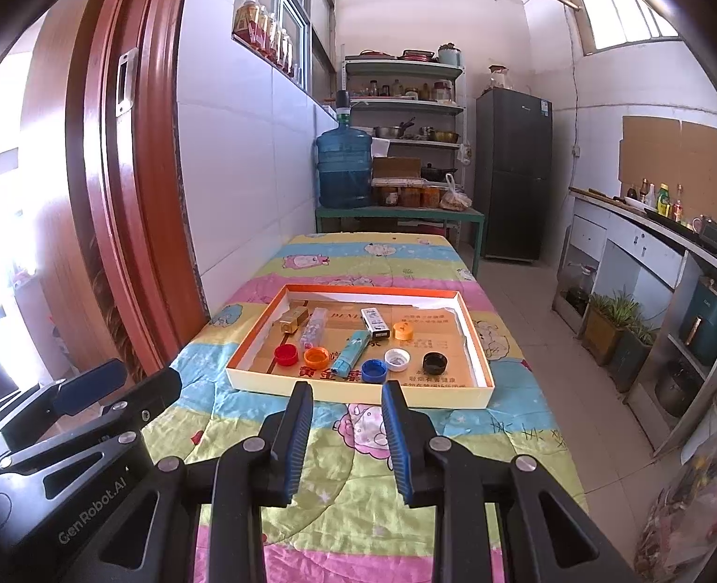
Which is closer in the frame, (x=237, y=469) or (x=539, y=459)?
(x=237, y=469)

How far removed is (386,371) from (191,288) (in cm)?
33.3

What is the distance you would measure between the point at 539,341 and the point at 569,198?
146.1 cm

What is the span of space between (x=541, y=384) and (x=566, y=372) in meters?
0.196

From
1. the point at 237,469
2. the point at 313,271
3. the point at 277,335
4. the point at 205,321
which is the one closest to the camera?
the point at 237,469

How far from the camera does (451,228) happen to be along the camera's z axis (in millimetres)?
2274

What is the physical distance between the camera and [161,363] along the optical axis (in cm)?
39.6

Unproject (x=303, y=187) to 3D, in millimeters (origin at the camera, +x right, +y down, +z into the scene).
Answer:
(-215, -421, 1091)

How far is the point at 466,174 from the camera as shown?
227.3 centimetres

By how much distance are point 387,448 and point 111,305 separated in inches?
20.83

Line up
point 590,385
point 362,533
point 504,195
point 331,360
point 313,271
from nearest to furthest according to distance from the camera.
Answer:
1. point 362,533
2. point 331,360
3. point 313,271
4. point 590,385
5. point 504,195

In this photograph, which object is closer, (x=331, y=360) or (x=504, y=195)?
(x=331, y=360)

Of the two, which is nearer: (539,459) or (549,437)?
(539,459)

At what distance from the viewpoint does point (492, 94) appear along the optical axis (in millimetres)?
1676

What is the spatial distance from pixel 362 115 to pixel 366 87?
0.941 feet

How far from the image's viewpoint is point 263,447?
72mm

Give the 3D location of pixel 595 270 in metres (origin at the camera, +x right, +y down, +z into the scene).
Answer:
(1.291, -0.144, 1.172)

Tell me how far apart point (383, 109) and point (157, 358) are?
8.480 ft

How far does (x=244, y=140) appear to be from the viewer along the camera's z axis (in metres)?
0.555

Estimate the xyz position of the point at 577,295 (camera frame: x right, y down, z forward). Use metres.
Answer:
(1.274, -0.005, 1.322)

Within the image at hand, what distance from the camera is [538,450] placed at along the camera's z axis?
21.7 centimetres

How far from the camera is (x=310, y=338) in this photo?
36.3 centimetres

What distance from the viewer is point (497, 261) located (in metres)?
2.242
